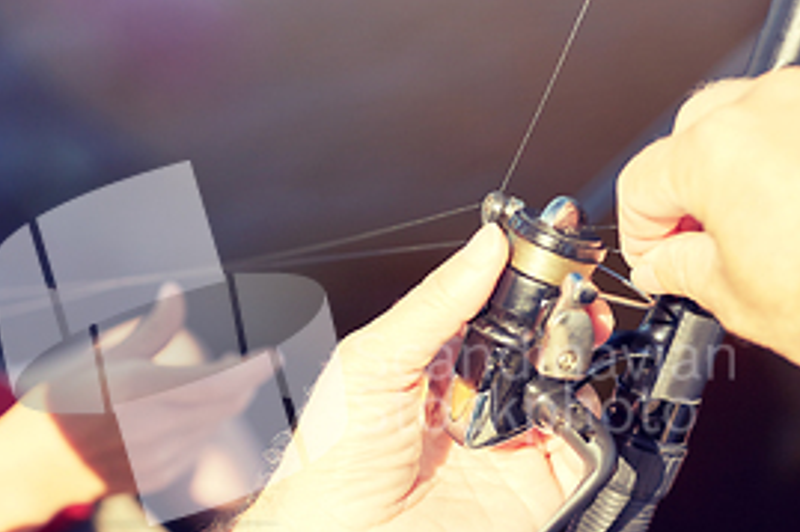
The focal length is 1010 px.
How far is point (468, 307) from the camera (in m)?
0.28
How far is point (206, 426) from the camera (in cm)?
39.4
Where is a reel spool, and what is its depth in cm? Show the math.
Position in the image: (527, 319)
Opposite edges: (480, 447), (572, 200)
Size in the image = √((572 − 480)² + (447 − 200)²) = 264 px
Physical size ≈ 6.9 cm
Distance = focal length × physical size / size in the image = 1010 × 6.9 / 264 = 26.4 cm
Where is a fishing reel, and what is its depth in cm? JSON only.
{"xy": [542, 396], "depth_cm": 27.4}
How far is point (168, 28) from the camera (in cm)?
39.4
